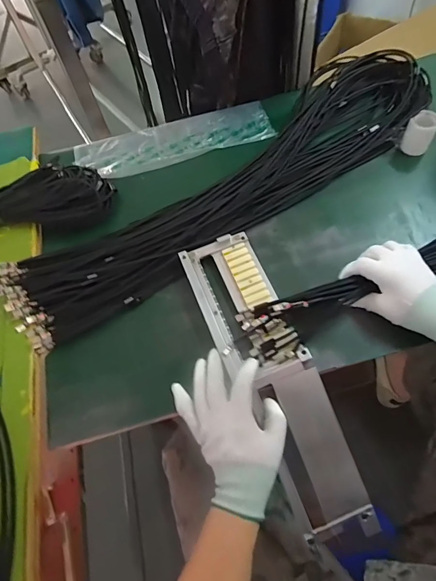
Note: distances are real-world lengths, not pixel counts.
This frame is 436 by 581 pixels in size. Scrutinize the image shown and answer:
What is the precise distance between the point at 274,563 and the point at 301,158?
0.57m

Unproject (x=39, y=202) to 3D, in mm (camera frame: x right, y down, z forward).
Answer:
(-270, -134, 572)

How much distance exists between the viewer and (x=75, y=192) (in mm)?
587

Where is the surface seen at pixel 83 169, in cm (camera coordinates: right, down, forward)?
(-21.8, -19.8, 61.5)

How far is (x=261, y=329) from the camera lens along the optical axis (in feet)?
1.52

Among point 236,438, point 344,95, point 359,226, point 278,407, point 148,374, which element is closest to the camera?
point 236,438

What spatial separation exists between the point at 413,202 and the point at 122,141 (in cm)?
48.8

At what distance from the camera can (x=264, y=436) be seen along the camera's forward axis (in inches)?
16.07

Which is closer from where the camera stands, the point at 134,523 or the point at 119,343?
the point at 119,343

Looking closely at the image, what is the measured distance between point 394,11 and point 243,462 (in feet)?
6.93

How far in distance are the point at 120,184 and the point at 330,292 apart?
0.38 metres

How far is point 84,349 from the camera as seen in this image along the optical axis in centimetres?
49.7

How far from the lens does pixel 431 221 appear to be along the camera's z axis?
21.16 inches

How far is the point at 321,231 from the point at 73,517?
0.69 metres

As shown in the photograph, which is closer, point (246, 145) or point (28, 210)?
point (28, 210)

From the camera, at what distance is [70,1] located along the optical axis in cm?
112.6

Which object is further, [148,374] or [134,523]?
[134,523]

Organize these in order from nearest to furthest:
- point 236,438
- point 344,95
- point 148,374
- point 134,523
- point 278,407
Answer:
point 236,438 → point 278,407 → point 148,374 → point 344,95 → point 134,523

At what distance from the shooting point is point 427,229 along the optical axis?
0.53m

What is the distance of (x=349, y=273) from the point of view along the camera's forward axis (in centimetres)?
48.0

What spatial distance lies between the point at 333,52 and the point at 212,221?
1.38m

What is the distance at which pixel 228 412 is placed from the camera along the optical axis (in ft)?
1.34

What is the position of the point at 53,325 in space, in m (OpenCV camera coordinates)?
(-0.219, 0.047, 0.504)
